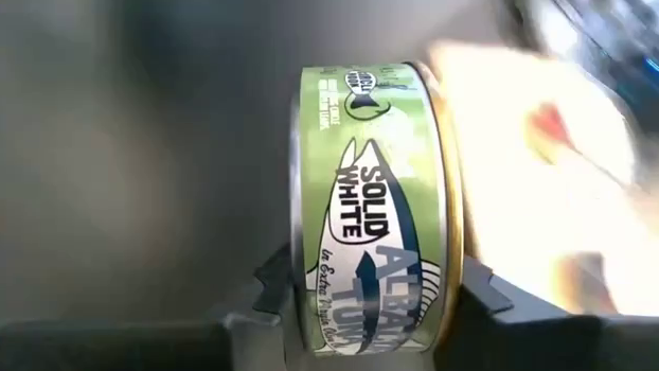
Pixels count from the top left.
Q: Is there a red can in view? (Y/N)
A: N
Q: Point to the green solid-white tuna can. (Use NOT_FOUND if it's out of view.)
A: (375, 209)
